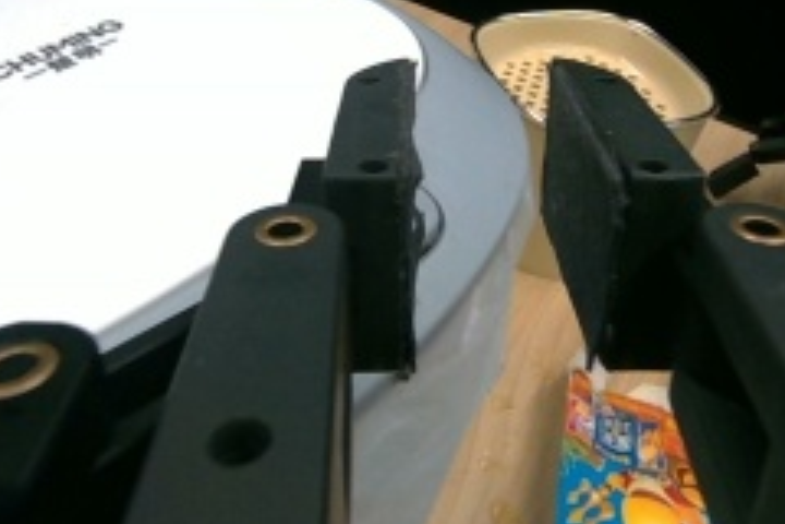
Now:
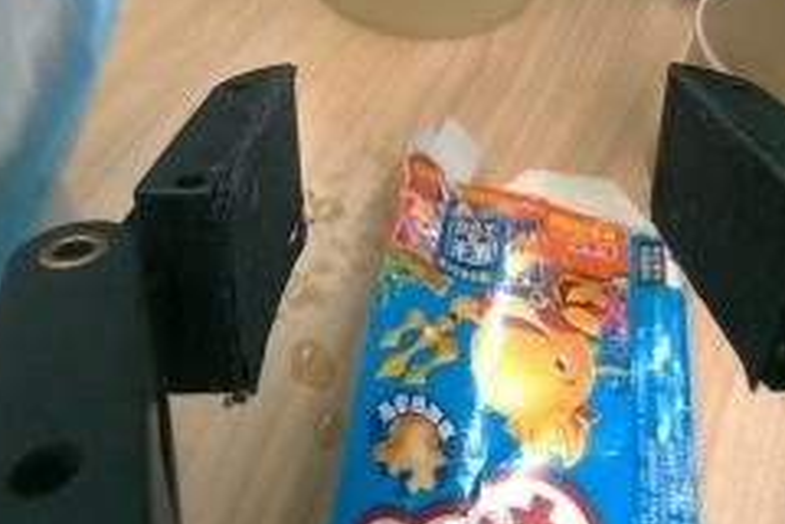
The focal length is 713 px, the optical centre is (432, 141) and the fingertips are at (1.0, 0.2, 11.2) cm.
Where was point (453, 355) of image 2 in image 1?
[611, 514]
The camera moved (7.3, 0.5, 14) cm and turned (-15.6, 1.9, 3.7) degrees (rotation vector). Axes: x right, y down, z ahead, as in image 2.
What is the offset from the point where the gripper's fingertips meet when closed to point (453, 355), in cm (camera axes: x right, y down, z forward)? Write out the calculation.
Same point in image 1: (611, 514)
Lens distortion: small
With the camera's turn undone = (611, 514) rotated by (15.6, -1.9, -3.7) degrees = (586, 281)
Disparity in x = 586 − 453 = 133 px
Pixels from centre = 586 − 432 = 154 px
Depth = (focal length × move right − pixels from centre × move ahead) ÷ disparity = (713 × 7.3 − 154 × 14) ÷ 133 = (5204.9 − 2156) ÷ 133 = 3048.9 ÷ 133 = 22.9 cm
Right of the camera = (x − centre x) × depth ÷ focal length = (453 − 432) × 22.9 ÷ 713 = 0.7 cm
Down from the camera = (y − centre y) × depth ÷ focal length = (355 − 141) × 22.9 ÷ 713 = 6.9 cm
Offset = (right, down, depth) − fingertips = (0.7, 6.9, 22.9) − (1.0, 0.2, 11.2) = (-0.3, 6.7, 11.7) cm
Between the fingers? no
